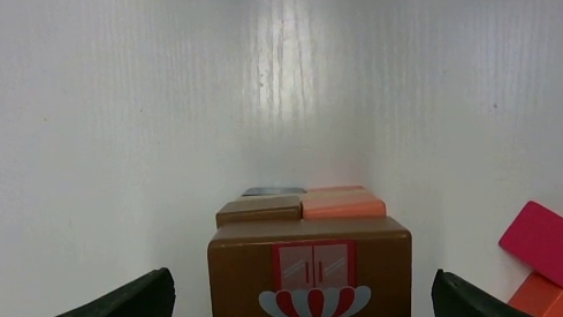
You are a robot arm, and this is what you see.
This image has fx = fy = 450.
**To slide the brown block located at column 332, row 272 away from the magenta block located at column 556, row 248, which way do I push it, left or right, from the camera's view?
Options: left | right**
left

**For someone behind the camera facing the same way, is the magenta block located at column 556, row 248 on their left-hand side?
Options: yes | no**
no

